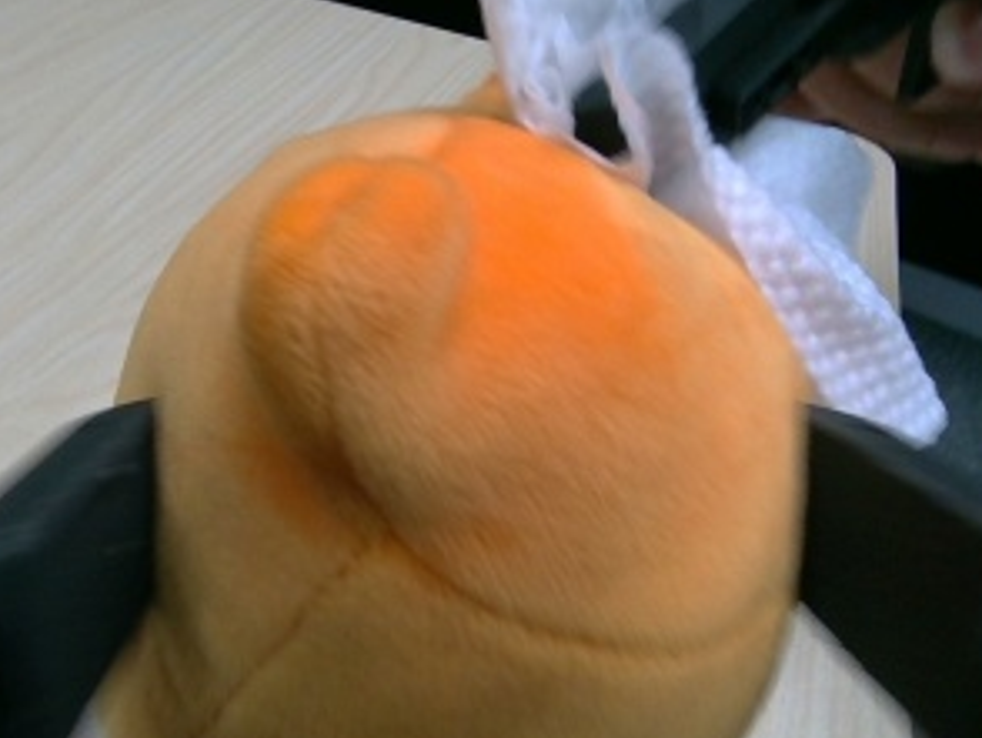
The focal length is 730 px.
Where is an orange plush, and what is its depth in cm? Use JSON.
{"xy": [449, 472], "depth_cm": 6.5}
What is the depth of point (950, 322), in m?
1.26
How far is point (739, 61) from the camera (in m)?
0.10
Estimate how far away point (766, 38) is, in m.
0.10
